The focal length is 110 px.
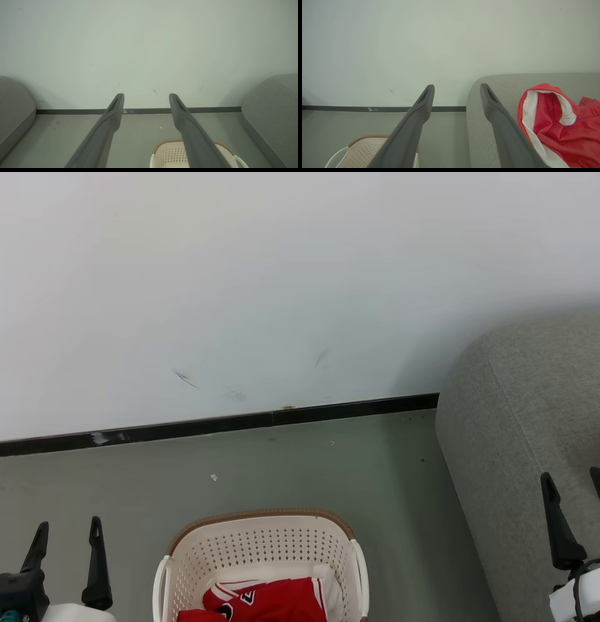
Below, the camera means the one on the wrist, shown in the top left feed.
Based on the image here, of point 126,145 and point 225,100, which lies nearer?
point 126,145

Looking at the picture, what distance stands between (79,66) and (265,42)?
89.8 centimetres

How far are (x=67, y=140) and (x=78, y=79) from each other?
0.319m

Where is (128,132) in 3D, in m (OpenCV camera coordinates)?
(-0.102, 0.278, 0.606)

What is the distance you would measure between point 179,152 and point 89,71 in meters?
0.561

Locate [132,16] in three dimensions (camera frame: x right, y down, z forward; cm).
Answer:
(-6.3, -25.8, 45.3)

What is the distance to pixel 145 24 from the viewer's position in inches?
18.38

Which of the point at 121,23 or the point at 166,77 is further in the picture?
the point at 166,77

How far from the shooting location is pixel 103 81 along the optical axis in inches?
24.39

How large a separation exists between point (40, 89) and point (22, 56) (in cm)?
20.8

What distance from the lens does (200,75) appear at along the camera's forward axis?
58.5 cm

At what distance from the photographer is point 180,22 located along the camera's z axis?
0.459 metres

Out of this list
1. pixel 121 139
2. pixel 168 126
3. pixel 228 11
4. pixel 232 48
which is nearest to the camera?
pixel 228 11

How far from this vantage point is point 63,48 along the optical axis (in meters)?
0.525

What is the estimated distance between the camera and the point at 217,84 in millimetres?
610

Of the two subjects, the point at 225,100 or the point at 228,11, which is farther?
the point at 225,100

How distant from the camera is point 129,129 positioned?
2.028ft

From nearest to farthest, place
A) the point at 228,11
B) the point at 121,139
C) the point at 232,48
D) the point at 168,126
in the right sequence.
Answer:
the point at 228,11 < the point at 232,48 < the point at 121,139 < the point at 168,126

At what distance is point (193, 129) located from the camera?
7.0 centimetres

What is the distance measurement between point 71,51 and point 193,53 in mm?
576

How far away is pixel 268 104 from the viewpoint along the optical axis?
0.425 meters

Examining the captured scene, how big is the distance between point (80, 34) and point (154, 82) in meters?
0.412

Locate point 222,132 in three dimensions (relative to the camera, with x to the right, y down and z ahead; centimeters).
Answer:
(39.7, 27.6, 59.0)
